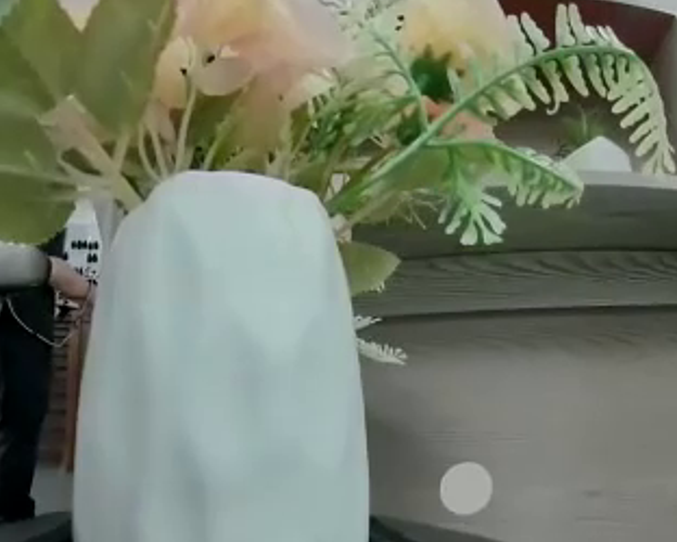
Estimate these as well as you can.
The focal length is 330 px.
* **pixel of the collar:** no collar in this image
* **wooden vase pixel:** not found
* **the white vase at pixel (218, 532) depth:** 1.6 inches
